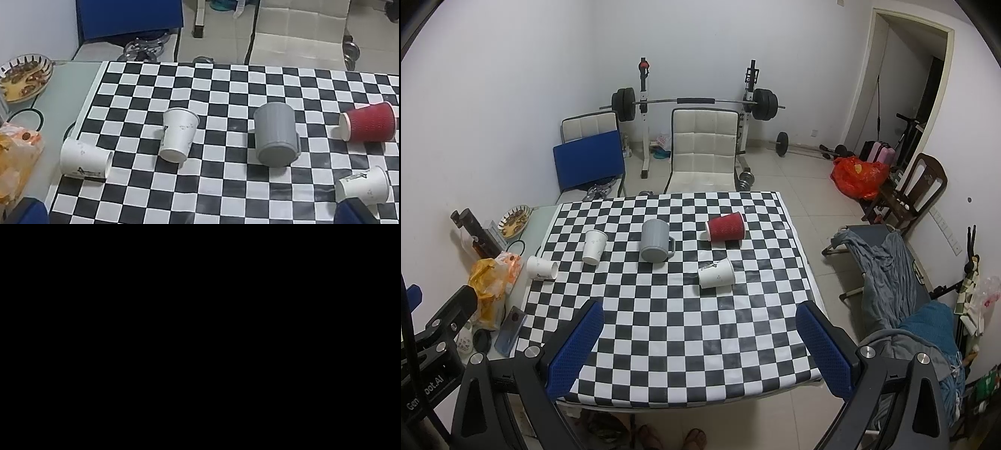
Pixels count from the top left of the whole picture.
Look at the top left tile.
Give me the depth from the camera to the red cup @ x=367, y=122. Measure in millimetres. 655 millimetres
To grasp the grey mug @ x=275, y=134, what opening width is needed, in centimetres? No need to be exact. 8 centimetres
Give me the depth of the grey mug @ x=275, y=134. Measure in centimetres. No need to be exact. 62 centimetres
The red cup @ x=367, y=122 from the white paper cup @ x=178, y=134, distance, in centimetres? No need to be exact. 39 centimetres
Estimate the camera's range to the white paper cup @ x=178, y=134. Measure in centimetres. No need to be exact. 65 centimetres
